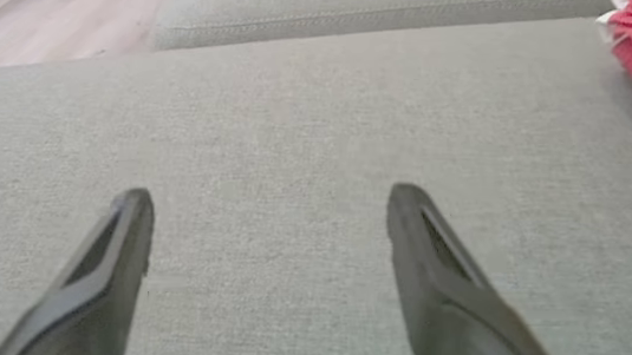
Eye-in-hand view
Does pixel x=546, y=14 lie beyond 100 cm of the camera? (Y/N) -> N.
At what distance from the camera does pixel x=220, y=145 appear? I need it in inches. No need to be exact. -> 12 in.
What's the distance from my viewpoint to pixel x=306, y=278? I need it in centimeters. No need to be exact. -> 23 cm.
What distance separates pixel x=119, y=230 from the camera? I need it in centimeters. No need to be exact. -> 9 cm.
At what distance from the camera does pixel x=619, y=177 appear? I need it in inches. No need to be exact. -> 11 in.
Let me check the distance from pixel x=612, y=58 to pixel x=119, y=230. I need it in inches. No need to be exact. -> 14 in.
